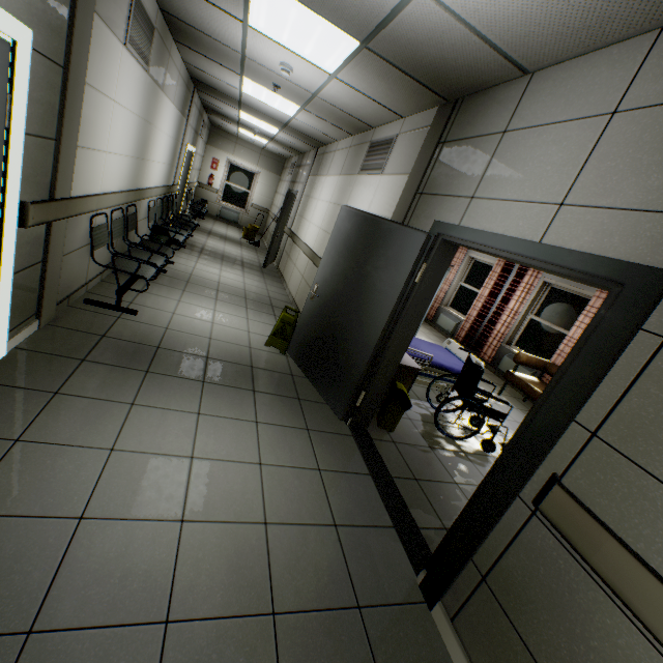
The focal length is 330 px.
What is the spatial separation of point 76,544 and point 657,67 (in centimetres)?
368

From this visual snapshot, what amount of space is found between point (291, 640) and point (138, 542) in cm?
92

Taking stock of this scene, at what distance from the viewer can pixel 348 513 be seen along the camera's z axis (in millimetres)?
2445

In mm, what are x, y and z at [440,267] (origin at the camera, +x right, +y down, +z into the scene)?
(976, -569, 2961)

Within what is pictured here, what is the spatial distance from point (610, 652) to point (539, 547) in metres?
0.37

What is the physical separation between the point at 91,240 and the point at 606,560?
15.4 feet

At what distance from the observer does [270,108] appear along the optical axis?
20.8 ft

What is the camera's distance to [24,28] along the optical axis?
6.10 ft

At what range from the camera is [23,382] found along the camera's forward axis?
94.7 inches

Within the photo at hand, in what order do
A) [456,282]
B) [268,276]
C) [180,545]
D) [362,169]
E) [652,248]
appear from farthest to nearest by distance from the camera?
[456,282] → [268,276] → [362,169] → [180,545] → [652,248]

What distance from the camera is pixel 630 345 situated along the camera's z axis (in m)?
1.44

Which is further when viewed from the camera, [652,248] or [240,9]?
[240,9]

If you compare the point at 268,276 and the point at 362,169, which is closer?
the point at 362,169

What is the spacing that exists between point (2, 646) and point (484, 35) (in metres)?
3.98

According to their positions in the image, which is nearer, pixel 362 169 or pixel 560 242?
pixel 560 242

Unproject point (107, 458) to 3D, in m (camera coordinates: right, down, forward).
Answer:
(-1.43, 0.81, 2.11)

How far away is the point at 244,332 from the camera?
4.69 m

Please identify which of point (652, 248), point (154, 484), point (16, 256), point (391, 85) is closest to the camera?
point (652, 248)

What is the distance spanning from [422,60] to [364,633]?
400 cm

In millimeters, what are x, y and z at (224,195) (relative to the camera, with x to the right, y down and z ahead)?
(-4480, -5692, 13852)

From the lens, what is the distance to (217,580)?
1.72 meters

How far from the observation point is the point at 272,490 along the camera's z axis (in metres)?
2.38

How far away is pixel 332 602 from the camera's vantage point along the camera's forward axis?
1836mm
